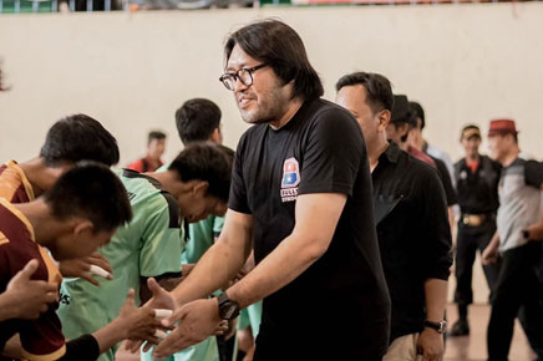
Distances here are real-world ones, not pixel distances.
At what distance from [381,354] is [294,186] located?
1.74ft

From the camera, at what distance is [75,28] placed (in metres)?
12.2

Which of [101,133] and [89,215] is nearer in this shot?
[89,215]

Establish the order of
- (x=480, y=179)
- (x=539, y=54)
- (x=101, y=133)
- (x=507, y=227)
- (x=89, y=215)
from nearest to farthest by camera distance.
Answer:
(x=89, y=215), (x=101, y=133), (x=507, y=227), (x=480, y=179), (x=539, y=54)

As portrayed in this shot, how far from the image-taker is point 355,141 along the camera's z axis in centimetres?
285

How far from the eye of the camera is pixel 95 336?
2.86 meters

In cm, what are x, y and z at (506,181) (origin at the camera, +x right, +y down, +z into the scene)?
(177, 0, 780)

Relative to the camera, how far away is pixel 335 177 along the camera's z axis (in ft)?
9.06

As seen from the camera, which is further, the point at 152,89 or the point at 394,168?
the point at 152,89

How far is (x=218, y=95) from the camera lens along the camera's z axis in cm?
1183

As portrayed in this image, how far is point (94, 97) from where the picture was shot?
12.4 m

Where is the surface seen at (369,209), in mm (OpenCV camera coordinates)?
(275, 82, 2920)

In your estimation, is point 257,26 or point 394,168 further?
point 394,168

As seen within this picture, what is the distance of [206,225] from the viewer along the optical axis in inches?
206

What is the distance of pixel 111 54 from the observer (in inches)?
478

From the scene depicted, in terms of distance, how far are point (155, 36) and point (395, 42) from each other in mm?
2773

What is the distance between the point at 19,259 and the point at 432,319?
1925 millimetres

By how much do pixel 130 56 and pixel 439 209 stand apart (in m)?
8.56

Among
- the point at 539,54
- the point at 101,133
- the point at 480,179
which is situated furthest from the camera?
the point at 539,54

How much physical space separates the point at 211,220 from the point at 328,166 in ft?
8.42

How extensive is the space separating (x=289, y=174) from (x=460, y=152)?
9012 millimetres

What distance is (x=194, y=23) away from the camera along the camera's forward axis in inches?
464

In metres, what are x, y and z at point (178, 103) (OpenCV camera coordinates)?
(-1.08, -0.89, 12.08)
